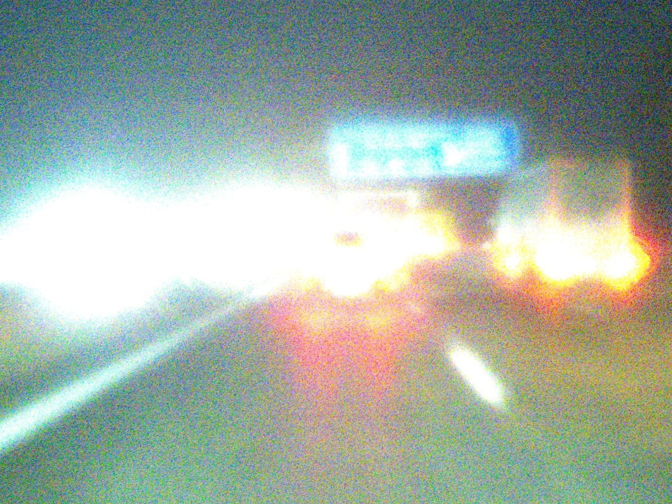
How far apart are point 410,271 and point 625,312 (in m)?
19.4

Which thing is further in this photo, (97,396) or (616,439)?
(97,396)

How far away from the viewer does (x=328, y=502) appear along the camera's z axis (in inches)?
381

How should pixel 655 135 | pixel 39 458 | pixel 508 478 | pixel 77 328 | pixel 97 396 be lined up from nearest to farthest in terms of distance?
pixel 508 478, pixel 39 458, pixel 97 396, pixel 77 328, pixel 655 135

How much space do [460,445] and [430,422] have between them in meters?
1.35

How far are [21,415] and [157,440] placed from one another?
1618 millimetres

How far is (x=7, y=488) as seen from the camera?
33.1 feet

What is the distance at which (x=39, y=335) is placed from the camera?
19.1 meters

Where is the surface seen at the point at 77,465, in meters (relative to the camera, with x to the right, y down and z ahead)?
(-1.66, 1.36, 10.90)

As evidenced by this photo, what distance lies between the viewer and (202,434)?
12.7 m

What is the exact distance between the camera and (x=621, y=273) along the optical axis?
168 feet

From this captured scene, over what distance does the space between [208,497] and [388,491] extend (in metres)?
1.10

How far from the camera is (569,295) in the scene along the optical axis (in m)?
51.2

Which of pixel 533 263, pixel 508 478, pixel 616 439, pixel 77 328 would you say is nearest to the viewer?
pixel 508 478

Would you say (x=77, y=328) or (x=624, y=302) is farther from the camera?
(x=624, y=302)

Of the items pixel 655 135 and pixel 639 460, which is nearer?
pixel 639 460

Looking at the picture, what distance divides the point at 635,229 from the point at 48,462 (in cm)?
4122

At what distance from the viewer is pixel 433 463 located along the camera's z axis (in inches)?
433

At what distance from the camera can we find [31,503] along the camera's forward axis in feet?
31.3

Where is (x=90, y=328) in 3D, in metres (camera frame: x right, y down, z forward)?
(-3.26, 1.01, 22.55)

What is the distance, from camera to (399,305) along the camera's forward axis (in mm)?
32996

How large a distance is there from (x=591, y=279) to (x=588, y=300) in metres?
0.67

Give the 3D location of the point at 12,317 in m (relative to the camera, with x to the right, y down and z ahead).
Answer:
(-3.40, 0.68, 17.86)
